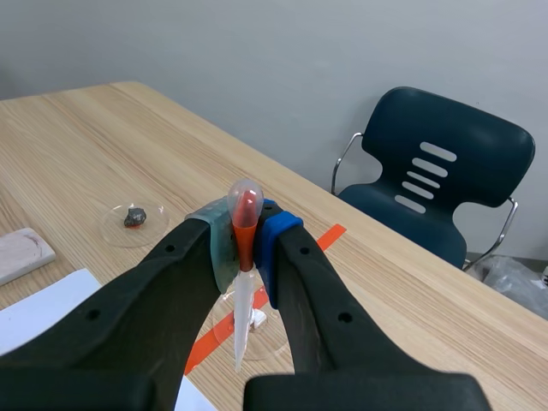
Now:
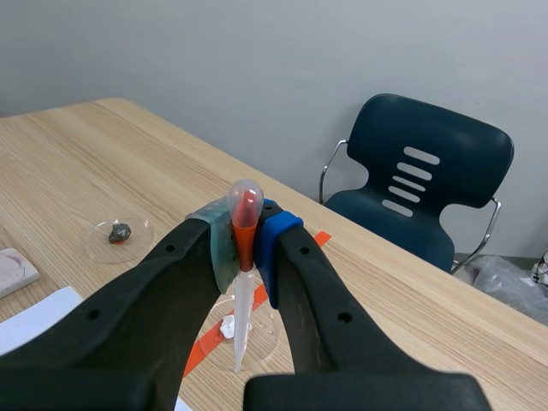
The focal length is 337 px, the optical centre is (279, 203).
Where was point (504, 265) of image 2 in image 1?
[515, 266]
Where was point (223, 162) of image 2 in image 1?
[239, 150]
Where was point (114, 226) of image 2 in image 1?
[129, 210]
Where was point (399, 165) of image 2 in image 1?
[414, 161]
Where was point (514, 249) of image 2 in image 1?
[525, 251]
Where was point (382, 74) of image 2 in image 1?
[401, 66]
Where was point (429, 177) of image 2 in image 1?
[444, 174]
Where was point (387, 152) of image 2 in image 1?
[403, 147]
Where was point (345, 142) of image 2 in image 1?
[360, 135]
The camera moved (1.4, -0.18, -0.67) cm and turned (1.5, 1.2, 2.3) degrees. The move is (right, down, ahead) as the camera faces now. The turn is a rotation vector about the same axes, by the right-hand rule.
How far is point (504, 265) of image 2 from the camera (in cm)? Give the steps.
Match in image 1: (515, 266)
Lens distortion: small
Corrected for the turn = (515, 266) rotated by (-1.5, -1.2, -2.3) degrees = (508, 265)
Disparity in x = 508 - 504 = 4 px, too small to triangulate
Depth by eye: about 149.7 cm
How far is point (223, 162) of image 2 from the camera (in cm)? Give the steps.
Match in image 1: (239, 150)
Lens distortion: small
Corrected for the turn = (239, 150) rotated by (-1.5, -1.2, -2.3) degrees = (230, 161)
Disparity in x = 230 - 223 = 7 px, too small to triangulate
Depth by eye: about 67.3 cm
